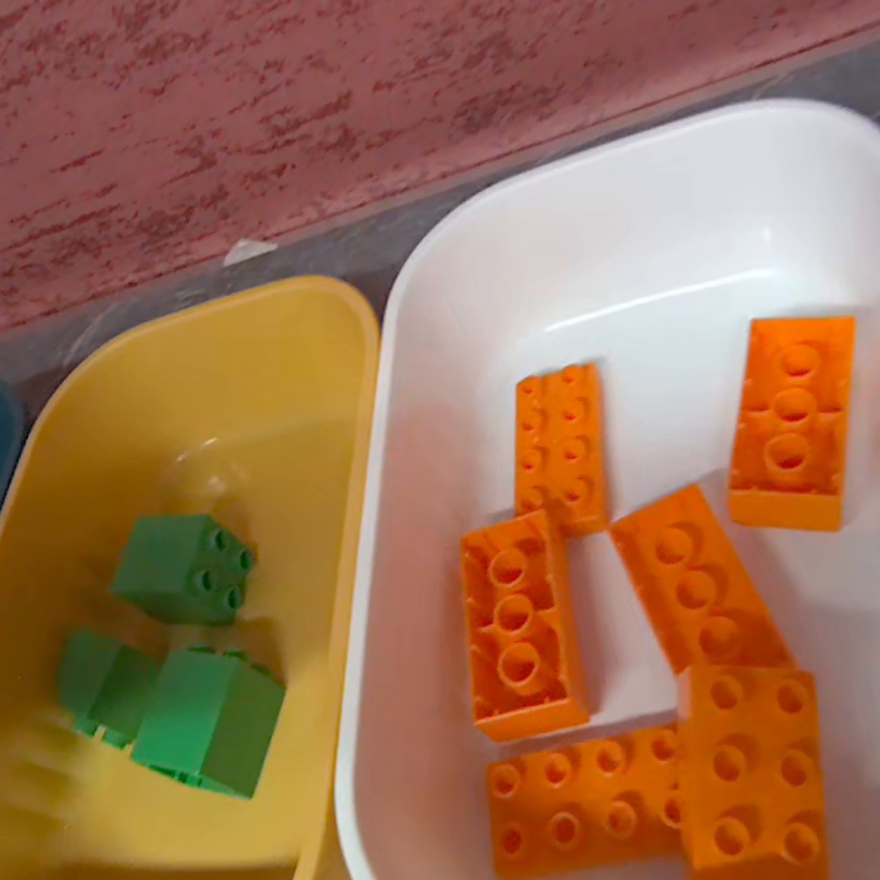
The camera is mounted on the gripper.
Suppose you set the orange brick @ x=798, y=363 and the white container @ x=747, y=214 one over the other. Which one could be fully concealed beneath the other, the white container @ x=747, y=214 or the orange brick @ x=798, y=363? The orange brick.
Would a line sliding down from the top of the photo reach the orange brick @ x=798, y=363 before the green brick @ x=218, y=700? Yes.
If the robot grabbed at the view's centre and missed the green brick @ x=218, y=700, on which side of the green brick @ x=218, y=700 did that attempt land, right or left? Right.
Along a one-metre shelf, which could you line up fewer of, end to end: the green brick @ x=218, y=700 or the white container @ x=747, y=214? The white container.
In the camera's image, would moving the orange brick @ x=798, y=363 straight to the right head it toward the green brick @ x=218, y=700? No.
Printing this photo line by line beginning at the top, would the green brick @ x=218, y=700 start printing earlier than the orange brick @ x=798, y=363? No.
